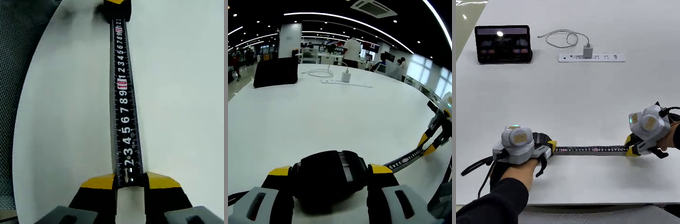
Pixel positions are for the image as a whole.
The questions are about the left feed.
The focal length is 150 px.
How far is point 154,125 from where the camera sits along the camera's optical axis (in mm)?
141

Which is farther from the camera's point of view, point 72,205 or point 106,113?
point 106,113

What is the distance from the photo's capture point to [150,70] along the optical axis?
16.5 cm

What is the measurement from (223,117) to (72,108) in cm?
17.4

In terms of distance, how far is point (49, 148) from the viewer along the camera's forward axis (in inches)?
5.77

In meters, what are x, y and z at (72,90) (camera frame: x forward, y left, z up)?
(0.169, 0.048, 0.025)

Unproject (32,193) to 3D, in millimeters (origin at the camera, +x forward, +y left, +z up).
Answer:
(129, 94, -94)

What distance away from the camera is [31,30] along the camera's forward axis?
23.1 cm

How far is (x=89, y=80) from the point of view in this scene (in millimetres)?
170

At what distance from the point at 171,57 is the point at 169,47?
17 mm

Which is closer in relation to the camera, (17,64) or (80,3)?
(17,64)

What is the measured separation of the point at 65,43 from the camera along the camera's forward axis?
0.675 feet

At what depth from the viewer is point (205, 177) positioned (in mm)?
112

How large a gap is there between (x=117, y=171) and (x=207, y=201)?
0.10 meters

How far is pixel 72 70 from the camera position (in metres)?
0.18

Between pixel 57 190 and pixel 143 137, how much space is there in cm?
10.5

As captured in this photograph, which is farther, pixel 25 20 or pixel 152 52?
pixel 25 20
